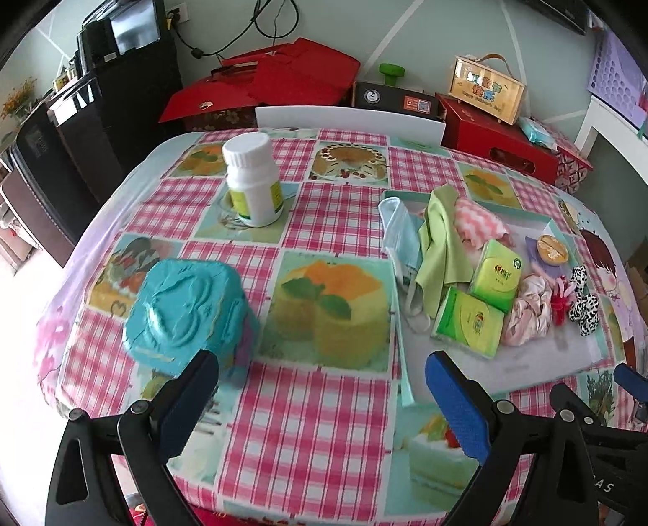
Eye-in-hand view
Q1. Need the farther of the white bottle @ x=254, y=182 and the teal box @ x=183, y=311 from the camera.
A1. It would be the white bottle.

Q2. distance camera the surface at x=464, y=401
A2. 6.8 centimetres or so.

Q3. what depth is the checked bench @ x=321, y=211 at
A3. The depth is 30.9 centimetres.

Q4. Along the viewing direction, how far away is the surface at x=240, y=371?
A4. Its depth is about 17.3 centimetres.

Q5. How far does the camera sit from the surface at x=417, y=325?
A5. Maybe 21.2 centimetres.

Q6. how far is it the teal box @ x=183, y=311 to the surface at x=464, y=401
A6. approx 14.8 centimetres

